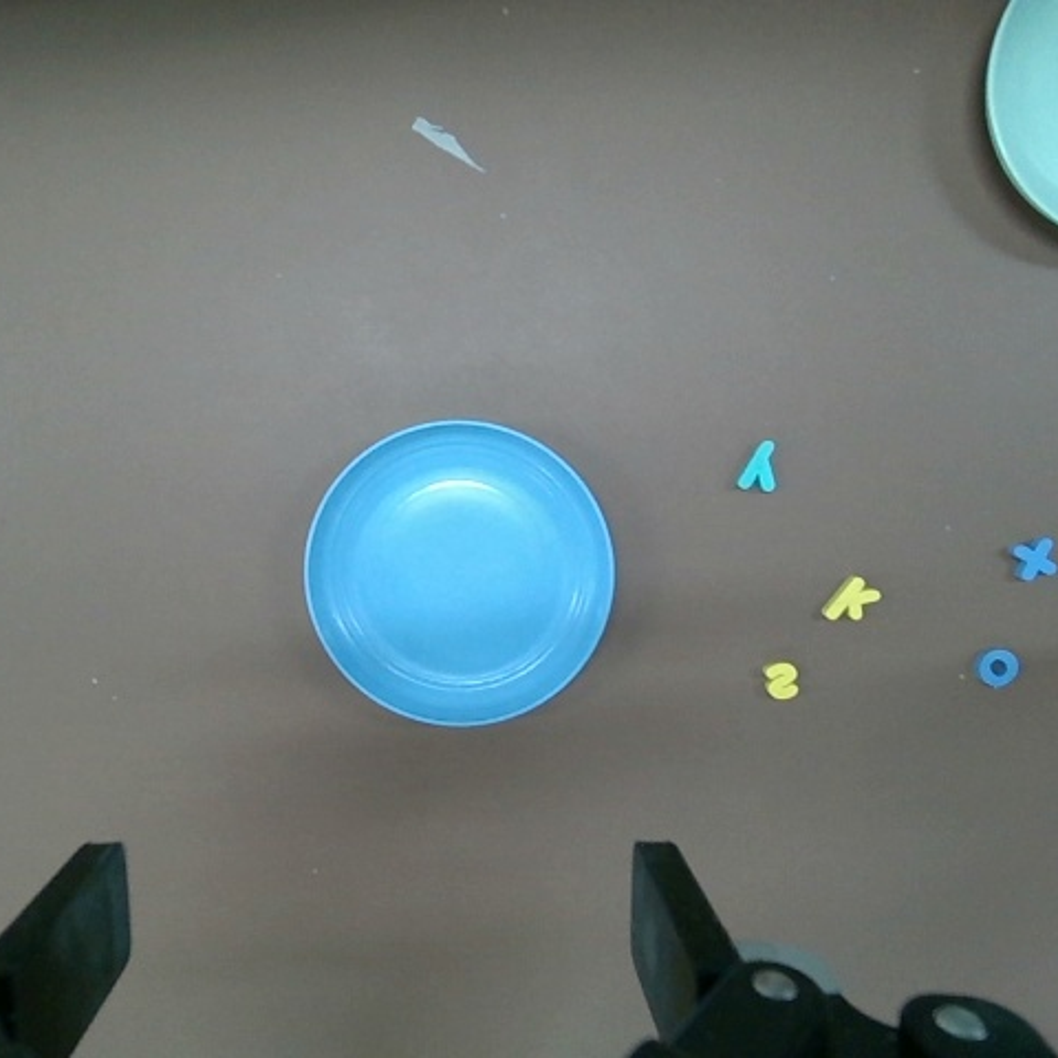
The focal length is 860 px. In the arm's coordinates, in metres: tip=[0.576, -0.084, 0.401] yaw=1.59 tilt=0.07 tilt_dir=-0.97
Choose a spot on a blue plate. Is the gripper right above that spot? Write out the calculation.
Blue plate: at (457, 571)
Going straight down, the gripper lands at: (457, 555)
Offset right in the picture ≈ 0.000 m
Offset up in the picture ≈ -0.011 m
Picture right, in the arm's axes = (cos(yaw), sin(yaw)) = (cos(1.59), sin(1.59)) = (-0.019, 1.000)
Picture up, in the arm's axes = (-sin(yaw), cos(yaw)) = (-1.000, -0.019)
Move = offset right * picture right + offset up * picture up = 0.000 * (-0.019, 1.000) + (-0.011) * (-1.000, -0.019) = (0.011, 0.000) m
Target = tip + move = (0.576, -0.084) + (0.011, 0.000) = (0.587, -0.084) m
Distance to move = sqrt(0.011^2 + 0.000^2) = 0.011 m
Lined up (within 0.02 m)? 0.011 < 0.02, so yes
